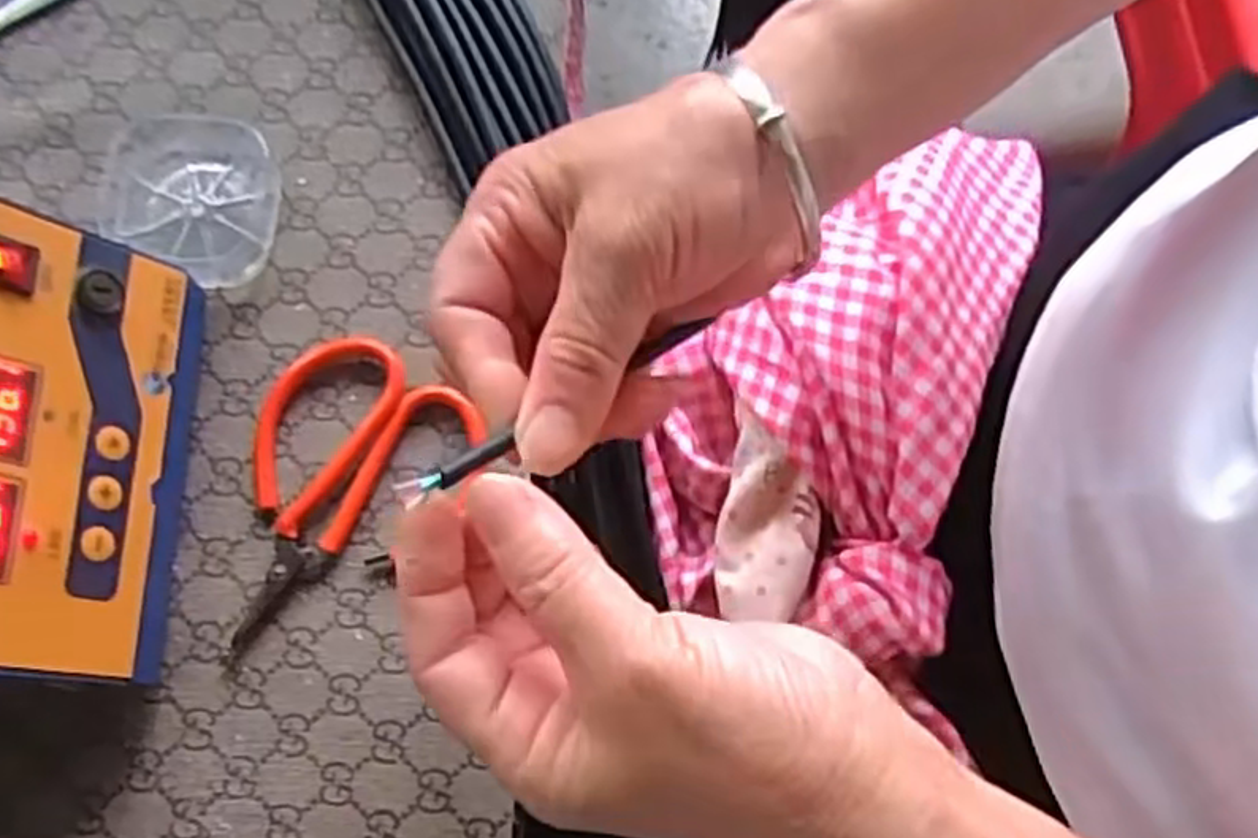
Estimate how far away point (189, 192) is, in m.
0.38
